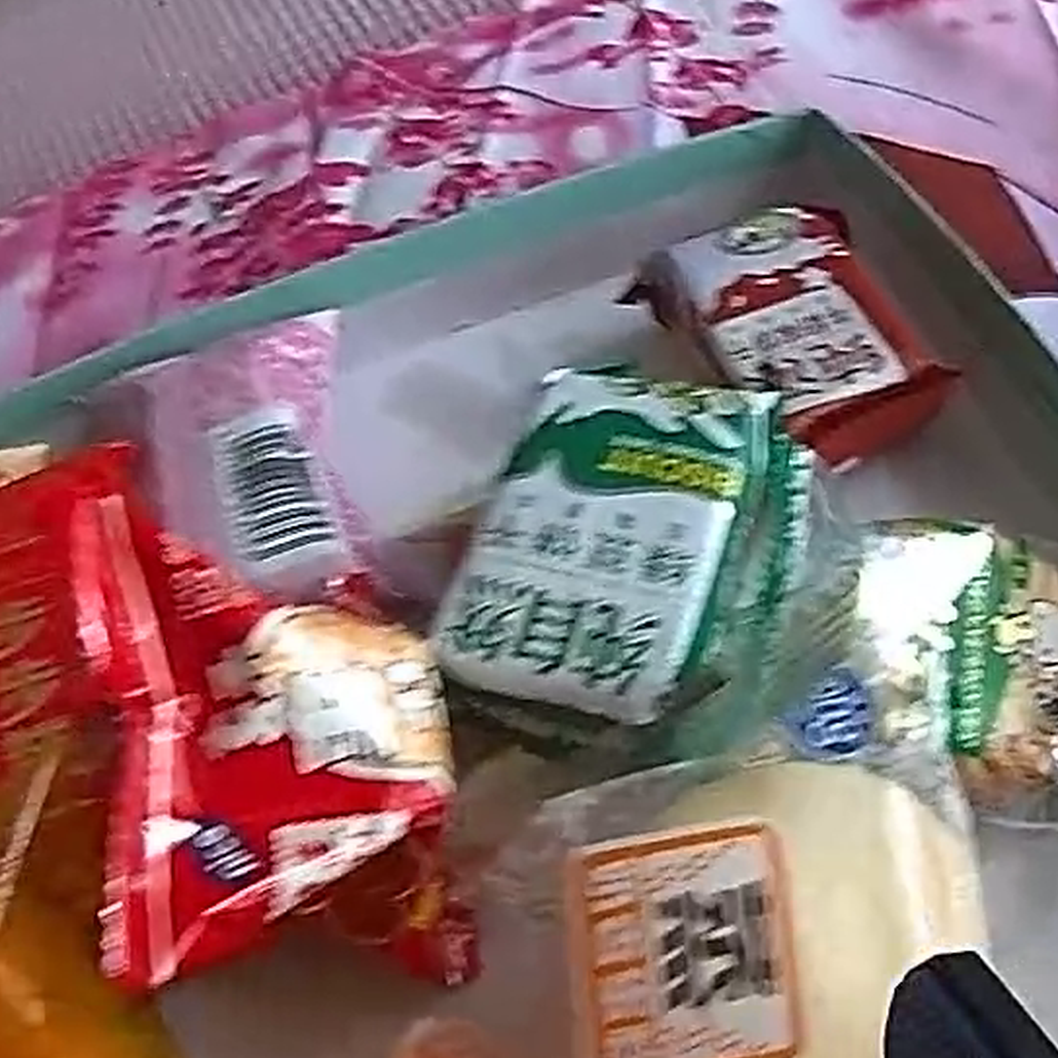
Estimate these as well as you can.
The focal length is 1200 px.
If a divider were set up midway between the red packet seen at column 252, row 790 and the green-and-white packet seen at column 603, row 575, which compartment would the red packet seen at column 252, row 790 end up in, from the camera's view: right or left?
left

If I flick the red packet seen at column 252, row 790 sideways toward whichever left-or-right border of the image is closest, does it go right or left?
left

